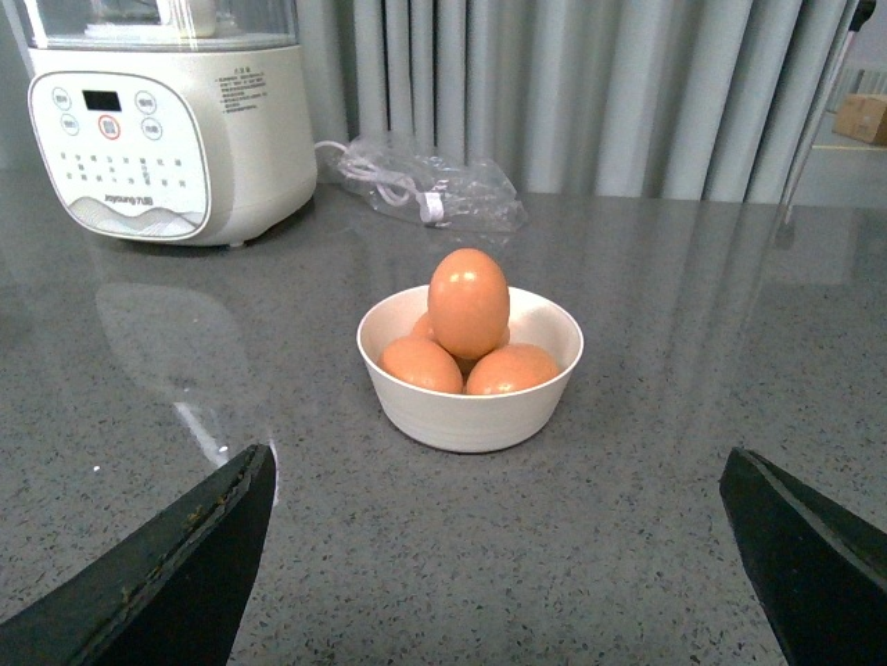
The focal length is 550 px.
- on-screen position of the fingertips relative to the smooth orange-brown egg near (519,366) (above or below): below
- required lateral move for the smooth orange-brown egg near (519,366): right
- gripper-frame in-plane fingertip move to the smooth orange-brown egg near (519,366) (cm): 2.8 right, 7.7 down
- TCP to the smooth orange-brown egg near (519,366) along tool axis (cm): 15.1
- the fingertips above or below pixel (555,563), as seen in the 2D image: above
